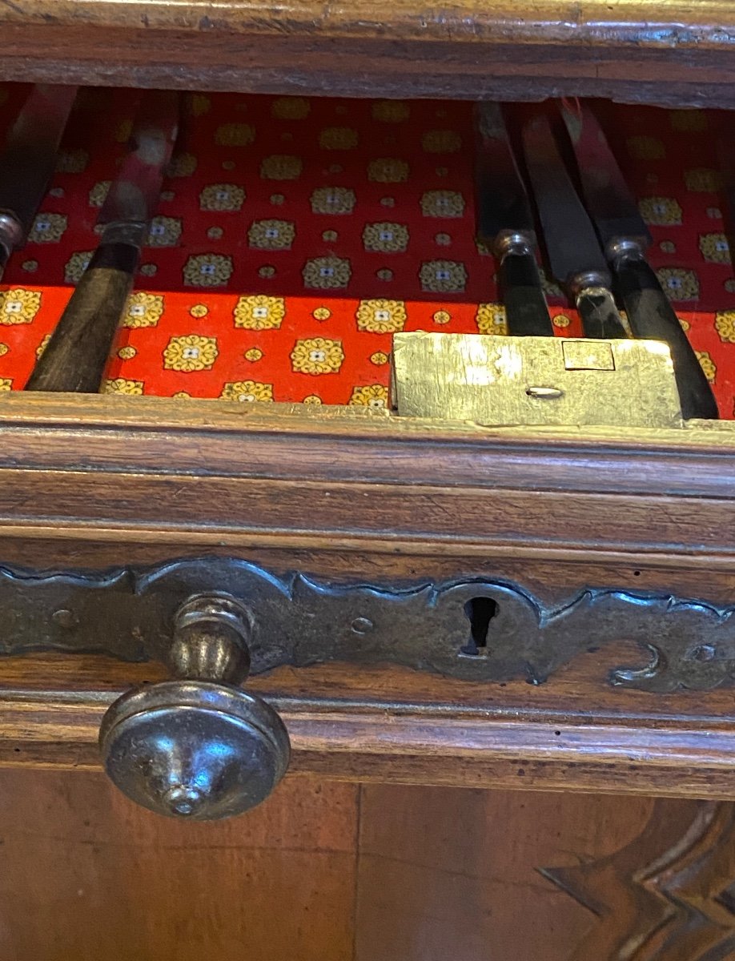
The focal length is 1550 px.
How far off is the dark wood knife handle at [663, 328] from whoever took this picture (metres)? The dark wood knife handle at [663, 328] appears at a camera distance of 0.480 metres.
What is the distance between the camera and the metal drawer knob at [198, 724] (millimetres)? The camera is separated from the metal drawer knob at [198, 724] by 374 millimetres.
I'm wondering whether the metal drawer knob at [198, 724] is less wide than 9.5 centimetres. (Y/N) Y.
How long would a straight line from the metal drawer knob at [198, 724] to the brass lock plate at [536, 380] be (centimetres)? Taking depth into account, the metal drawer knob at [198, 724] and the brass lock plate at [536, 380] are 12.6 centimetres apart.
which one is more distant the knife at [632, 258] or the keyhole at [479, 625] Looking at the knife at [632, 258] and the keyhole at [479, 625], the one further back is the knife.
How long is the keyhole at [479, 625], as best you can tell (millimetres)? At full length, the keyhole at [479, 625] measures close to 16 millimetres.
